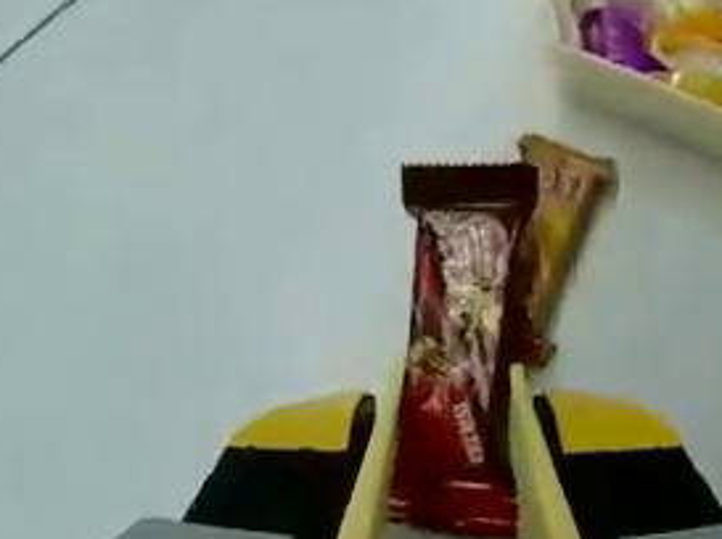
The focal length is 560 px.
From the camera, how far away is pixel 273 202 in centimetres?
19.3

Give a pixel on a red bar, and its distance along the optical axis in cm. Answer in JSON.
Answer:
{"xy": [461, 373], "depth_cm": 13.4}

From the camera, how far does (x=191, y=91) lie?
231mm

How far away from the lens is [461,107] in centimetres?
21.2

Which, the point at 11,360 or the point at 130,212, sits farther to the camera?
the point at 130,212

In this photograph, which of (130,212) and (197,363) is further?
(130,212)

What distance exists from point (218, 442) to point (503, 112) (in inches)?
6.26

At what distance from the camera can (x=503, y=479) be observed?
119mm

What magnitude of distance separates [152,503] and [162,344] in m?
0.049

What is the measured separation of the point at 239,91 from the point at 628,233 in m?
0.166

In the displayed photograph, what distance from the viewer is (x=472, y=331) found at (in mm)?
137

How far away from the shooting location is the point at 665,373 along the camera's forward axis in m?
0.145

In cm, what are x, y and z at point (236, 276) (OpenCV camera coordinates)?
(-4.0, 0.3, 17.7)

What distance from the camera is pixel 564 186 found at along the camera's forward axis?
0.565ft

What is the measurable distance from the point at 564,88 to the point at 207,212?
0.153 meters

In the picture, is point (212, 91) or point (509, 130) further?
point (212, 91)

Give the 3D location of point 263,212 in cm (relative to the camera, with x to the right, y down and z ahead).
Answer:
(-3.4, -1.9, 19.0)

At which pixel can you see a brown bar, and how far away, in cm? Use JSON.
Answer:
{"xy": [556, 225], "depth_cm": 16.5}

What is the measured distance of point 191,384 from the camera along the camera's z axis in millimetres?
157

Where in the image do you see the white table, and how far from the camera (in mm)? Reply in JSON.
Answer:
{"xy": [35, 299], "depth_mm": 176}
